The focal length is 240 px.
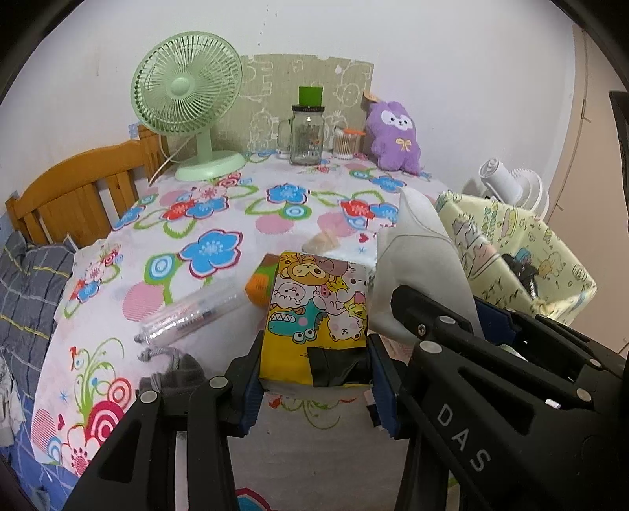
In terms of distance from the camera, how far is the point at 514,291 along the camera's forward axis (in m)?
0.123

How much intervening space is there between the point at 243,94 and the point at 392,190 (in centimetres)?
45.0

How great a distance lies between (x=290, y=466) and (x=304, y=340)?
0.341 feet

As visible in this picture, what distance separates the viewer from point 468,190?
774 millimetres

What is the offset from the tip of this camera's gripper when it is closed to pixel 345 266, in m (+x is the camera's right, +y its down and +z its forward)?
(0.016, -0.039, 0.004)

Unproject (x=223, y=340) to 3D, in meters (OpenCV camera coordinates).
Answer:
(-0.081, 0.057, 0.192)

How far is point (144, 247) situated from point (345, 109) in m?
0.587

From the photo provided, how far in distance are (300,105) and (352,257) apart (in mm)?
377

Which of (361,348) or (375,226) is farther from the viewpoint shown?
(375,226)

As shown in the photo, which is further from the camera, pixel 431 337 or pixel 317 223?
pixel 317 223

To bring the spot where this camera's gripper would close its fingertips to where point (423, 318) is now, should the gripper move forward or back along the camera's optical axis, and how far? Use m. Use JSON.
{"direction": "back", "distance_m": 0.033}

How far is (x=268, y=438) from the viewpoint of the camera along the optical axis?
0.452 ft

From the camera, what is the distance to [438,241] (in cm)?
11.8

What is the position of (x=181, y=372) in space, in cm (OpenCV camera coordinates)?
(-9.1, 6.6, 13.6)

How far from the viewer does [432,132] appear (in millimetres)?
609

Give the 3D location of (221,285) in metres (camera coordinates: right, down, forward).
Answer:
(-0.092, 0.011, 0.221)

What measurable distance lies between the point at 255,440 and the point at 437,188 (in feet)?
1.874

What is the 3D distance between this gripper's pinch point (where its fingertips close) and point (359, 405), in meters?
0.076

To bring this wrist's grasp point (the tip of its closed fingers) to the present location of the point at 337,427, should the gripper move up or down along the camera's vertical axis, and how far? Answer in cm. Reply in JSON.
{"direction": "down", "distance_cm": 7.4}

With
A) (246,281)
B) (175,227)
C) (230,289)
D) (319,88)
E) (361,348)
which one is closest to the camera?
(361,348)

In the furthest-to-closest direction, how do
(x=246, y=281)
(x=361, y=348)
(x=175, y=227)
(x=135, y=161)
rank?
(x=135, y=161)
(x=175, y=227)
(x=246, y=281)
(x=361, y=348)

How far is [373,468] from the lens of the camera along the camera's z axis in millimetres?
124

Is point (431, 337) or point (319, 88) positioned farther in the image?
point (319, 88)

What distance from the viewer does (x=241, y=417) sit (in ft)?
0.214

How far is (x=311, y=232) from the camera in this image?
31.5 centimetres

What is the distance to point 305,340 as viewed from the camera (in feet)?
0.332

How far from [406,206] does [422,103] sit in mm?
676
